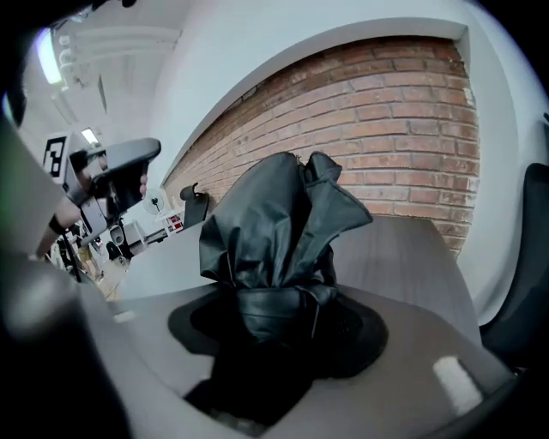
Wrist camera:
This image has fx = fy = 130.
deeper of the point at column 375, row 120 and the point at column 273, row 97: The point at column 273, row 97.
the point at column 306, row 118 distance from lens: 0.45 m.
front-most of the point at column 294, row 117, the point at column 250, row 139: The point at column 294, row 117.
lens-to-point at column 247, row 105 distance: 0.58 m.
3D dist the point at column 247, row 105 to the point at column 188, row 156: 1.11 m.
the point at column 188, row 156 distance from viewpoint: 1.26 m.
